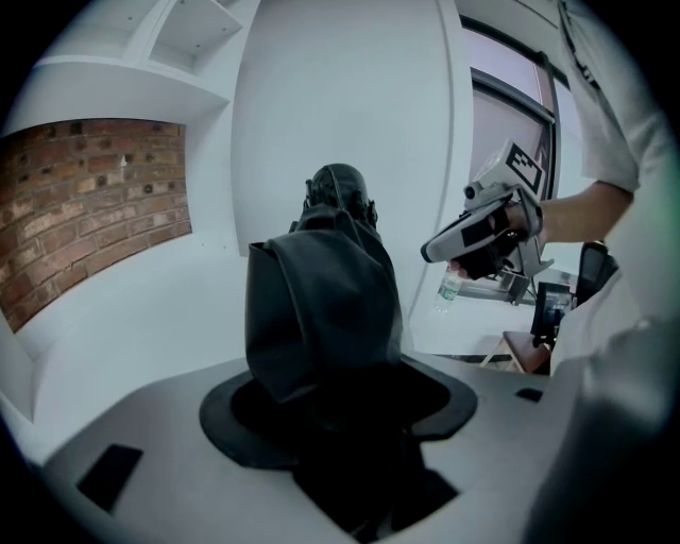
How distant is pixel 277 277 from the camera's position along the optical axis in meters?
0.067

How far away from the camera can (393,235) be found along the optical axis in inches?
28.70

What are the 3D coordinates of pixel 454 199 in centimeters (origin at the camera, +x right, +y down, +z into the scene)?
(51.9, -33.1, 60.1)

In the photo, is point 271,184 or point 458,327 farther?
point 458,327

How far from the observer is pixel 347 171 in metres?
0.110

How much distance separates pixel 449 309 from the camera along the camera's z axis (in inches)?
35.12

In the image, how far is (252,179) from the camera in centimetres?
71.5

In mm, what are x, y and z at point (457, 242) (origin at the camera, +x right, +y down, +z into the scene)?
(128, -32, 150)

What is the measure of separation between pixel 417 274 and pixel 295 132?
921 millimetres

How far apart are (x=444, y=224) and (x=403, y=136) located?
1.438ft

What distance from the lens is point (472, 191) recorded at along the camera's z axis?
0.586ft

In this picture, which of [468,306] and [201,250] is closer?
[201,250]

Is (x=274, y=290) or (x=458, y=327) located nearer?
(x=274, y=290)

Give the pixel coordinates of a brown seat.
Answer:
(526, 347)

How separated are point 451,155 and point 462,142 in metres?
0.089

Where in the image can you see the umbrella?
[325,302]

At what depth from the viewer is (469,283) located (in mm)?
1041

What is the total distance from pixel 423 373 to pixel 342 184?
0.411ft

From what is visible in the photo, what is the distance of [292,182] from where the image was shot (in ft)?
2.284
